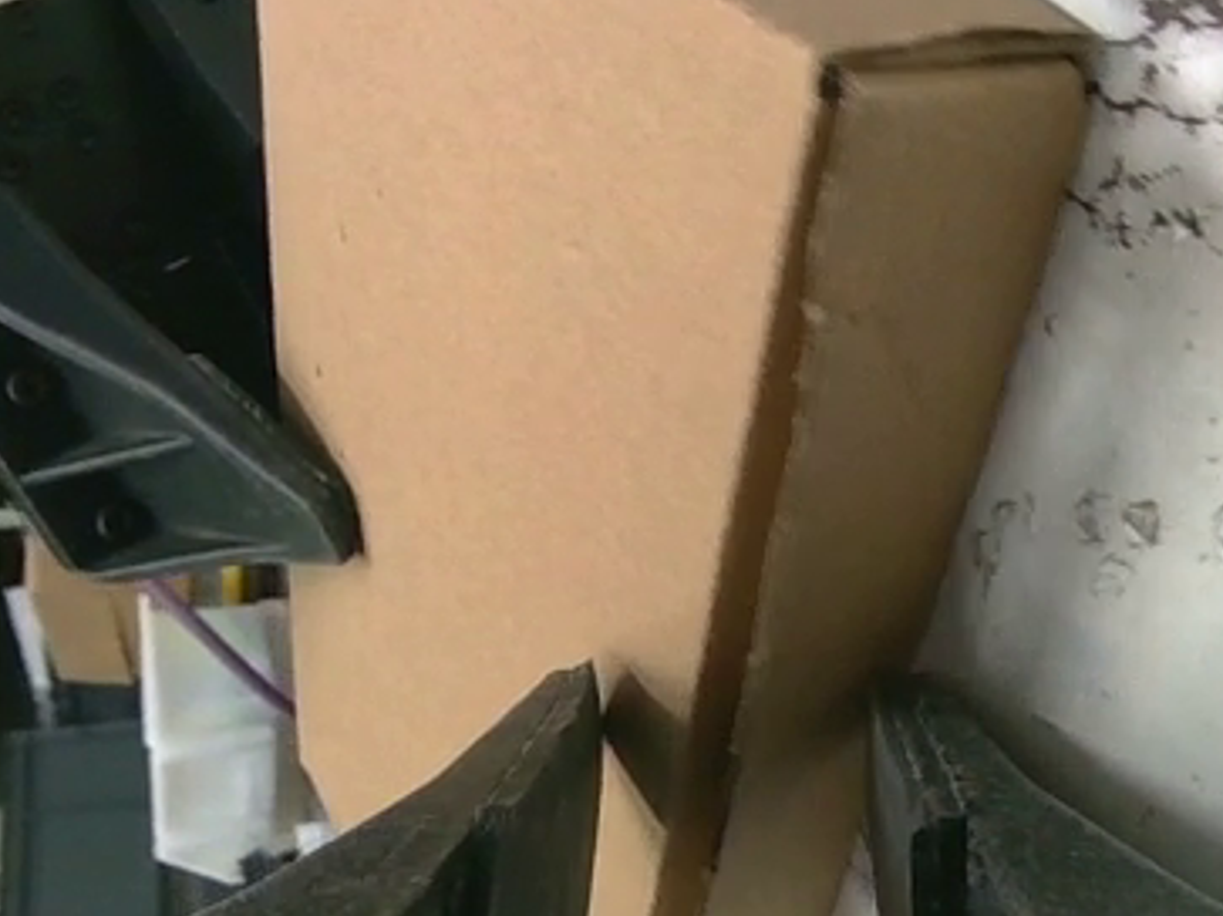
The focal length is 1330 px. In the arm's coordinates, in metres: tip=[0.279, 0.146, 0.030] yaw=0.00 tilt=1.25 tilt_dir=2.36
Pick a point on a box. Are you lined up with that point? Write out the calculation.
Box: pixel (672, 163)
Spot straight below the gripper: (734, 694)
Gap right in the picture ≈ 0.020 m, after correcting for the viewing angle (in raw pixels, the point is left of the landing spot)
Gap up in the picture ≈ 0.055 m
Picture right, in the arm's axes = (cos(yaw), sin(yaw)) = (cos(0.00), sin(0.00)) = (1.000, 0.000)
Picture up, in the arm's axes = (-sin(yaw), cos(yaw)) = (0.000, 1.000)
Move = gap right × picture right + gap up × picture up = 0.020 × (1.000, 0.000) + 0.055 × (0.000, 1.000) = (0.020, 0.055) m
Target = tip + move = (0.279, 0.146) + (0.020, 0.055) = (0.299, 0.201) m
Length of the move = √(0.020² + 0.055²) = 0.059 m
Lined up (within 0.02 m)? 0.059 ≥ 0.02, so no
